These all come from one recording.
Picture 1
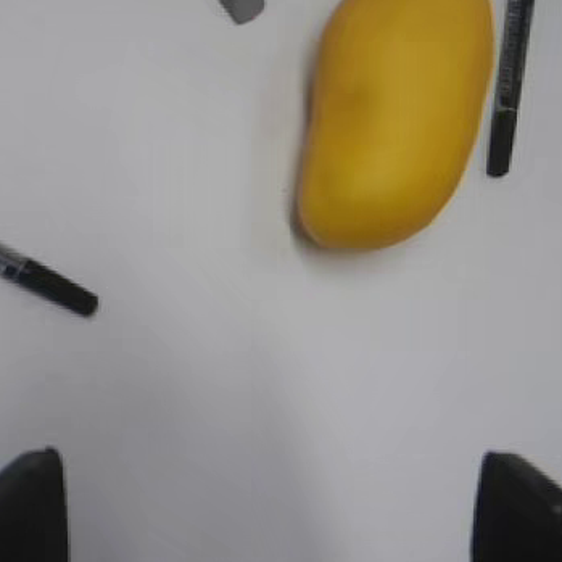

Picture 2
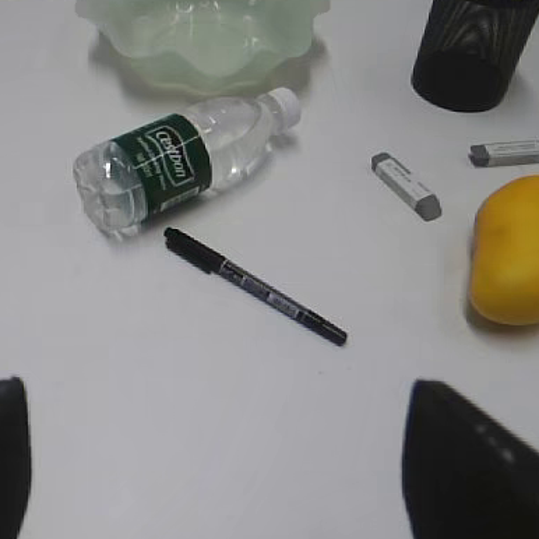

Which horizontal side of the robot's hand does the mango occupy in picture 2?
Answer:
right
